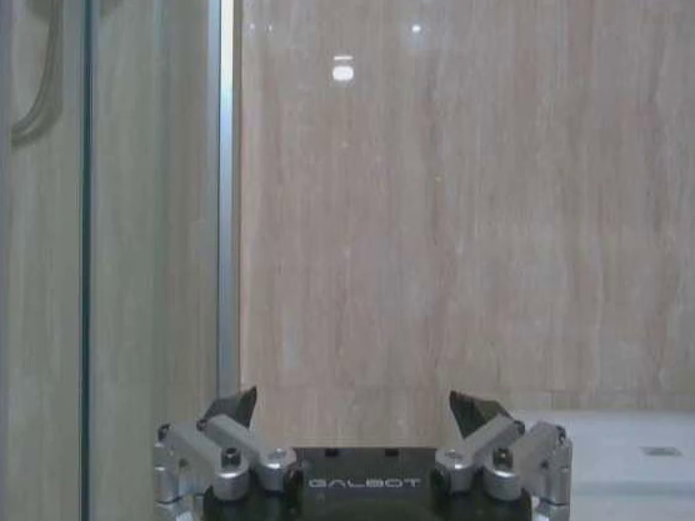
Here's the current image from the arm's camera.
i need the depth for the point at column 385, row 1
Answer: about 74.5 cm
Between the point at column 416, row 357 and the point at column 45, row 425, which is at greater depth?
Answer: the point at column 416, row 357
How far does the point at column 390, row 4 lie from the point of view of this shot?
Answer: about 74.5 cm
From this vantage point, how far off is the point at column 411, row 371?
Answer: about 70.2 cm
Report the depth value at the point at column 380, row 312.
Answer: about 70.8 cm
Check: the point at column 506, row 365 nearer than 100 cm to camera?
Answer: yes
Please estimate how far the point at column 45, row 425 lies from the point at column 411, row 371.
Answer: about 53.2 cm
